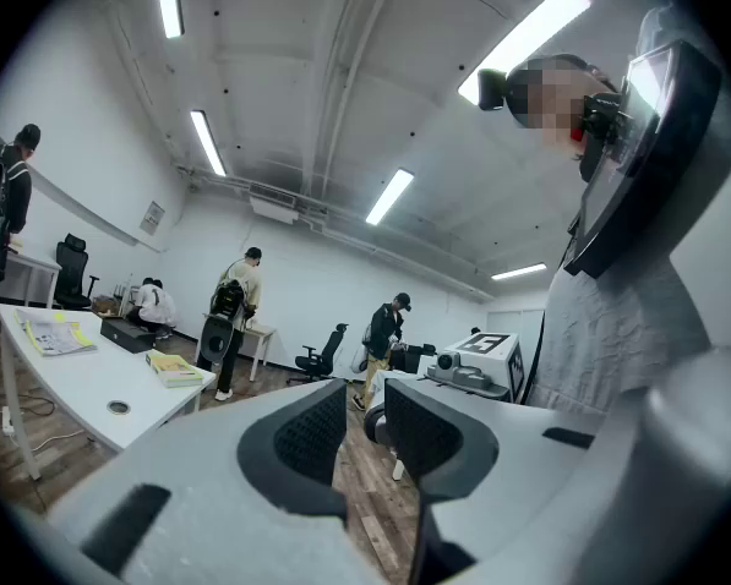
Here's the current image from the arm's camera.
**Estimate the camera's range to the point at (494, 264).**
Roughly 15 feet.

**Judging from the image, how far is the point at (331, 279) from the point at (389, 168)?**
approx 8 feet

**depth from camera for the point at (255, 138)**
Somewhere near 7 feet.

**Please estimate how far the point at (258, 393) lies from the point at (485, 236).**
My estimate is 16 feet.

